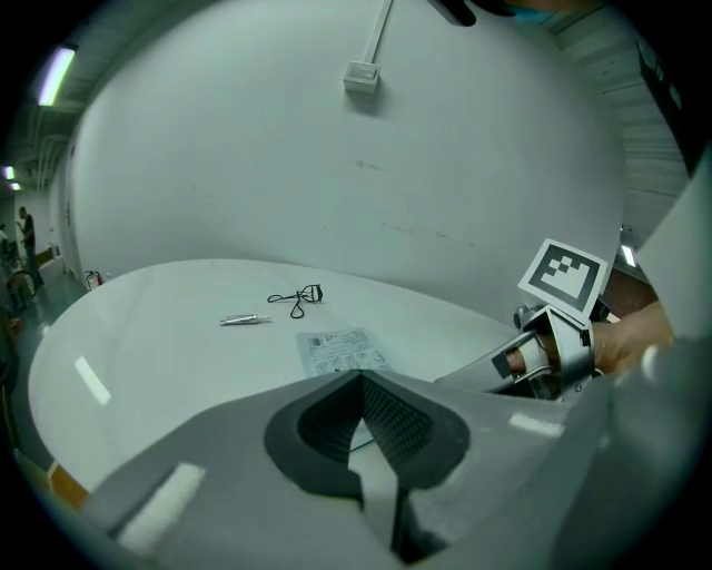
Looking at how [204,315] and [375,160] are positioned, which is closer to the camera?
[204,315]

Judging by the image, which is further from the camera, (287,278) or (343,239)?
(343,239)

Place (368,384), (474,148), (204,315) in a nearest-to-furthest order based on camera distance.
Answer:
(368,384), (204,315), (474,148)

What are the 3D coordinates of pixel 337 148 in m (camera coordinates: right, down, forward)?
(-0.053, -0.365, 0.371)

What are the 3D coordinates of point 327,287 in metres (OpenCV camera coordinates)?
(-0.070, 0.004, 0.390)

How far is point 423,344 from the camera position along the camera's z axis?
0.264 meters

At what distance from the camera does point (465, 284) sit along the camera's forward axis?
518mm

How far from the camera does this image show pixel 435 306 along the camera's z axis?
1.372 feet

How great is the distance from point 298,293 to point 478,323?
0.442 meters

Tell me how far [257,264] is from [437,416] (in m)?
0.510

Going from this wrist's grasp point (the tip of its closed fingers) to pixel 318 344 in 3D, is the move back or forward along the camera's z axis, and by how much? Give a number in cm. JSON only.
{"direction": "forward", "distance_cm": 10.9}

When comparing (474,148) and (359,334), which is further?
(474,148)

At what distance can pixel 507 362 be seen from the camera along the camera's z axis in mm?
101

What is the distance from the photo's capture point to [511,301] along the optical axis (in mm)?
542

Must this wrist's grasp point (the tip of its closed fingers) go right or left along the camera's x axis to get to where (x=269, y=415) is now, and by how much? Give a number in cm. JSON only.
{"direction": "left", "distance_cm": 4.1}

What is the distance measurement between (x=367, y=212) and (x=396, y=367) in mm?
389

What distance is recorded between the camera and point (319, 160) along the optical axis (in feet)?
1.259

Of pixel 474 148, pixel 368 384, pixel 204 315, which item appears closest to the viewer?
pixel 368 384

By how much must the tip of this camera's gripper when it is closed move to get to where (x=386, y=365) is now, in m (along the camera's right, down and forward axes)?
(0.030, 0.051, 0.098)

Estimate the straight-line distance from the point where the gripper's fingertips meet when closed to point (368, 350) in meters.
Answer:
0.126

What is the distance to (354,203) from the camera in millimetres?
430

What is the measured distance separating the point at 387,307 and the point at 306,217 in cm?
33.0

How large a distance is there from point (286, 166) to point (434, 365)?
56.8 centimetres

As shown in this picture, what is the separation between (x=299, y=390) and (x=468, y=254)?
22.86 inches

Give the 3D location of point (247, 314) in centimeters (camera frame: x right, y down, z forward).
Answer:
(-17.5, 4.5, 23.8)

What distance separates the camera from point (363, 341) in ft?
0.803

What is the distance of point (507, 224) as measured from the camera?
43.5 cm
